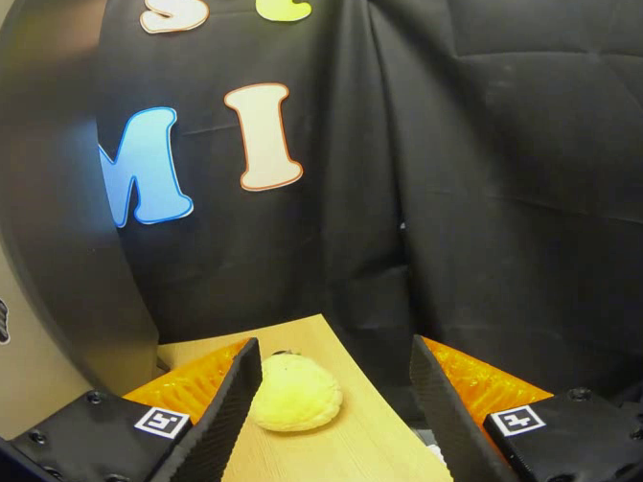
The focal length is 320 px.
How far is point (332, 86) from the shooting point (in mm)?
733

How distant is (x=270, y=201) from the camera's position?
0.775m

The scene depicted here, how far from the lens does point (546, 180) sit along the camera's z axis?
0.459 metres

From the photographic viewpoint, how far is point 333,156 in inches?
30.97

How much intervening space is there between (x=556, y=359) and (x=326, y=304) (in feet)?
2.210

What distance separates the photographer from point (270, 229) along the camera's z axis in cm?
79.2

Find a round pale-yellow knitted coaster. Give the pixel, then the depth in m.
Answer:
(297, 394), 0.428 m

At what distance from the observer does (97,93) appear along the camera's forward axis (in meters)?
0.495

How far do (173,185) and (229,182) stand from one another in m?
0.141

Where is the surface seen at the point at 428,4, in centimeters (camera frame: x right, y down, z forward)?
(26.0, -65.4, 50.0)

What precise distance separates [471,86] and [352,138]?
0.348m

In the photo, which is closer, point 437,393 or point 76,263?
point 437,393

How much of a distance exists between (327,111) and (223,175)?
337 millimetres

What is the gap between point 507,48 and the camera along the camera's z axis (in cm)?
42.0

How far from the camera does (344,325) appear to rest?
0.938 metres

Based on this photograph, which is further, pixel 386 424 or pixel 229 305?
pixel 229 305

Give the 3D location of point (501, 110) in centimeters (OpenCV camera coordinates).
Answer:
(36.3, -29.1, 48.6)

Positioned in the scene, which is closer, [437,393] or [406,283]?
[437,393]
